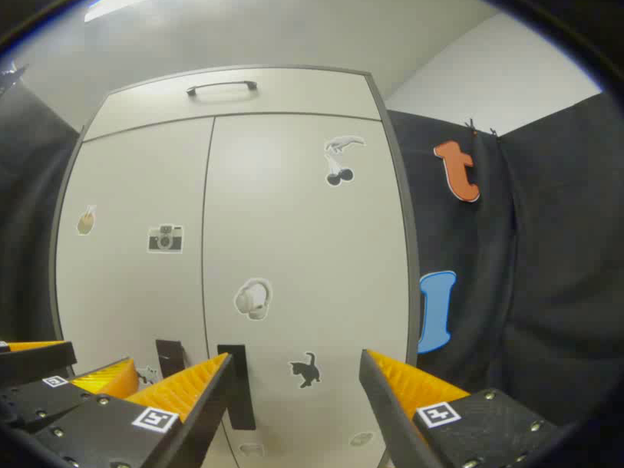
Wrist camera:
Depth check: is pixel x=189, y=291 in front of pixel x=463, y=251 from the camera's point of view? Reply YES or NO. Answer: YES.
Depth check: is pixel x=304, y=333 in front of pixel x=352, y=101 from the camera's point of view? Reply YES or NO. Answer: YES.
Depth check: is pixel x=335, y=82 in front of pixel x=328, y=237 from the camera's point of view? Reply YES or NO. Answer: NO.
